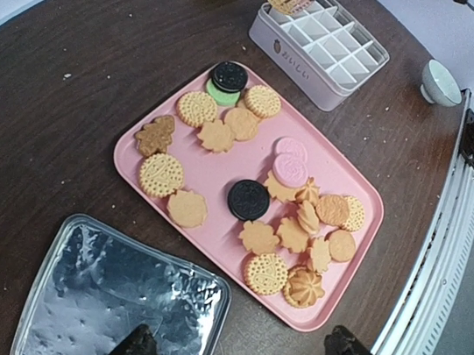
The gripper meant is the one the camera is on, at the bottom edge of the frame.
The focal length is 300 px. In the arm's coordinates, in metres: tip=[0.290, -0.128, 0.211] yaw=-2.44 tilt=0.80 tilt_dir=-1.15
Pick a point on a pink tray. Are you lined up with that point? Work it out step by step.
Pink tray: pixel (214, 181)
Spot straight below the gripper: (185, 307)
Gap right in the picture ≈ 0.025 m
Gap up in the picture ≈ 0.135 m
Picture right, in the arm's axes = (cos(yaw), sin(yaw)) = (cos(-2.44), sin(-2.44)) = (-0.764, -0.645)
Picture up, in the arm's axes = (-sin(yaw), cos(yaw)) = (0.645, -0.764)
Move = gap right × picture right + gap up × picture up = 0.025 × (-0.764, -0.645) + 0.135 × (0.645, -0.764) = (0.068, -0.119) m
Goal = tip + move = (0.290, -0.128) + (0.068, -0.119) = (0.358, -0.247) m
Length of the move = √(0.068² + (-0.119)²) = 0.137 m
Lined up (within 0.02 m)? 0.137 ≥ 0.02, so no
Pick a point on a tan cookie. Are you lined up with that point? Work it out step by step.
Tan cookie: pixel (263, 101)
Spot straight below the gripper: (185, 307)
Gap right in the picture ≈ 0.080 m
Gap up in the picture ≈ 0.242 m
Picture right, in the arm's axes = (cos(yaw), sin(yaw)) = (cos(-2.44), sin(-2.44)) = (-0.764, -0.645)
Picture up, in the arm's axes = (-sin(yaw), cos(yaw)) = (0.645, -0.764)
Move = gap right × picture right + gap up × picture up = 0.080 × (-0.764, -0.645) + 0.242 × (0.645, -0.764) = (0.095, -0.236) m
Goal = tip + move = (0.290, -0.128) + (0.095, -0.236) = (0.385, -0.364) m
Length of the move = √(0.095² + (-0.236)²) = 0.254 m
Lined up (within 0.02 m)? 0.254 ≥ 0.02, so no
